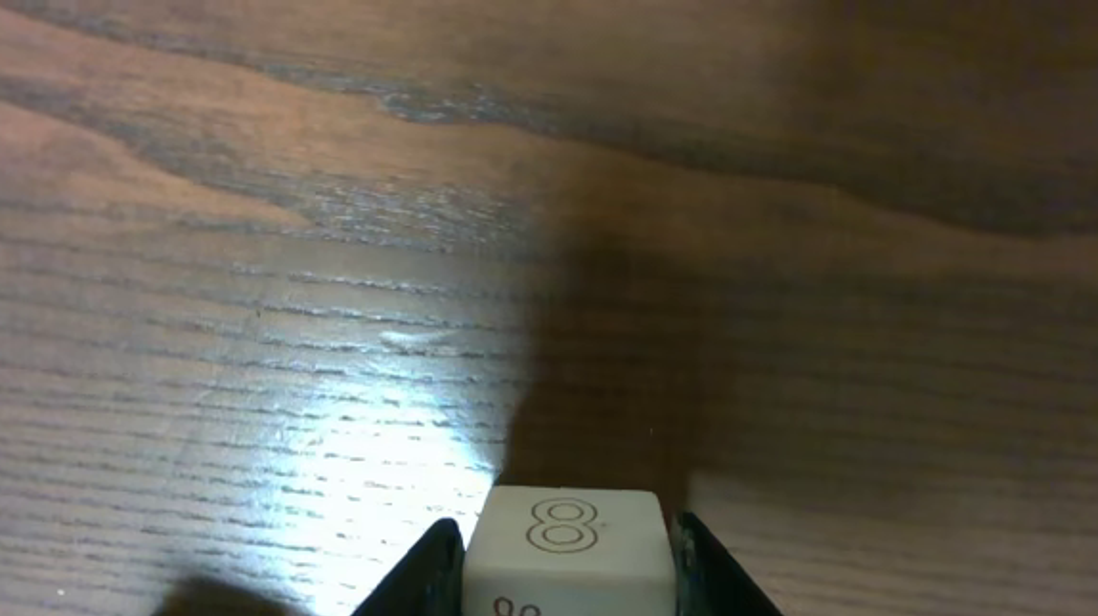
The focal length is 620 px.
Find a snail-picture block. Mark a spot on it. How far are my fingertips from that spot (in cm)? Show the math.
Where the fingertips would meet: at (553, 569), depth ≈ 9.5 cm
Snail-picture block: at (567, 571), depth ≈ 8.2 cm
Ahead = object depth − fingertip depth = 8.2 − 9.5 = -1.3 cm
Right of the fingertips ≈ 0.2 cm
Down from the fingertips ≈ -0.5 cm
Distance = √(ahead² + right² + down²) = √((-1.3)² + 0.2² + (-0.5)²) = 1.4 cm
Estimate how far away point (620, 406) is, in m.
0.110
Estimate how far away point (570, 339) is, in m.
0.108
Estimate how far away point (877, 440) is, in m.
0.110
